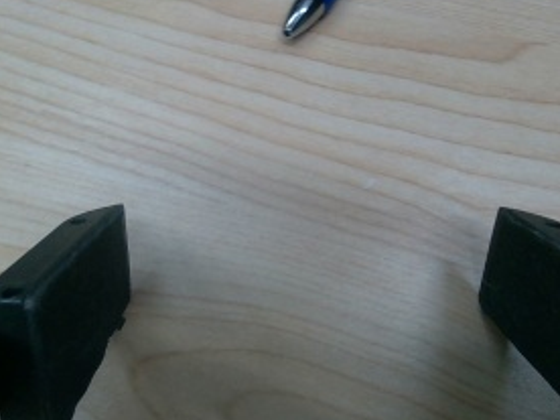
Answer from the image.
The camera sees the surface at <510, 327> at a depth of 86 mm.
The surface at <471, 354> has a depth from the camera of 97 mm.
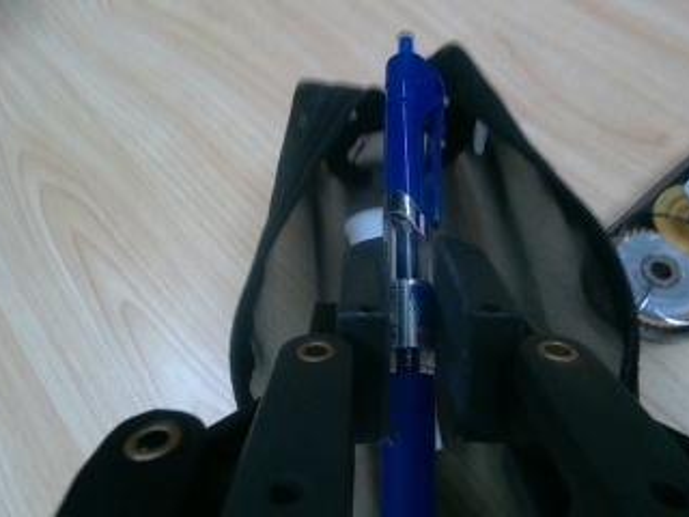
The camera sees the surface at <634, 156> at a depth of 199 mm.
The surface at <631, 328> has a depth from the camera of 105 mm.
